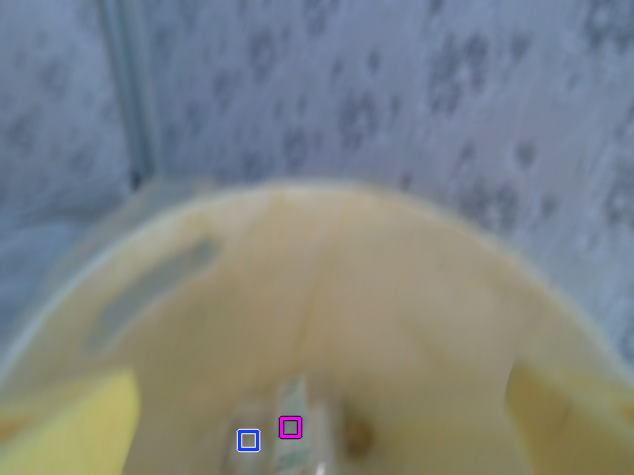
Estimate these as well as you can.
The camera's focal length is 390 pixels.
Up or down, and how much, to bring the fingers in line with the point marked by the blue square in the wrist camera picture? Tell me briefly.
Just 25.9 centimetres down.
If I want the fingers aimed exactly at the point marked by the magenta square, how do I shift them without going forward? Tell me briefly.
2.4 centimetres to the left and 21.7 centimetres down should do it.
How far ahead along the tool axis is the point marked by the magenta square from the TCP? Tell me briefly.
About 16.1 centimetres along the axis.
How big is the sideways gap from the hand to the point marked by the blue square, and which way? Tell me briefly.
Estimate: 6.6 centimetres to the left.
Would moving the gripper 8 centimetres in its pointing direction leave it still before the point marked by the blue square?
yep
